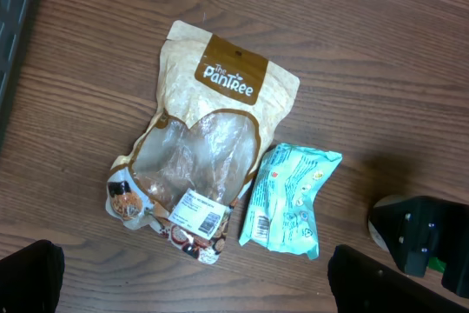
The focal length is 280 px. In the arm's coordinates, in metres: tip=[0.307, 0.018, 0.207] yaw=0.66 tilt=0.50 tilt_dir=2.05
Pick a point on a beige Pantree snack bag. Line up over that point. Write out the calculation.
Beige Pantree snack bag: pixel (178, 183)
Going straight down, the gripper lands at: (174, 198)
Offset right in the picture ≈ 0.003 m
Offset up in the picture ≈ 0.015 m
Picture right, in the arm's axes = (cos(yaw), sin(yaw)) = (cos(0.66), sin(0.66)) = (0.790, 0.613)
Picture up, in the arm's axes = (-sin(yaw), cos(yaw)) = (-0.613, 0.790)
Move = offset right × picture right + offset up × picture up = 0.003 × (0.790, 0.613) + 0.015 × (-0.613, 0.790) = (-0.007, 0.014) m
Target = tip + move = (0.307, 0.018) + (-0.007, 0.014) = (0.300, 0.032) m
Distance to move = √((-0.007)² + 0.014²) = 0.016 m
Lined up before the move (within 0.02 m)? 0.016 < 0.02, so yes
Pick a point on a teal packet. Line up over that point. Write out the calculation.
Teal packet: pixel (298, 168)
Going straight down, the gripper lands at: (174, 198)
Offset right in the picture ≈ 0.124 m
Offset up in the picture ≈ 0.031 m
Picture right, in the arm's axes = (cos(yaw), sin(yaw)) = (cos(0.66), sin(0.66)) = (0.790, 0.613)
Picture up, in the arm's axes = (-sin(yaw), cos(yaw)) = (-0.613, 0.790)
Move = offset right × picture right + offset up × picture up = 0.124 × (0.790, 0.613) + 0.031 × (-0.613, 0.790) = (0.079, 0.101) m
Target = tip + move = (0.307, 0.018) + (0.079, 0.101) = (0.386, 0.119) m
Distance to move = √(0.079² + 0.101²) = 0.128 m
Lined up before the move (within 0.02 m)? 0.128 ≥ 0.02, so no
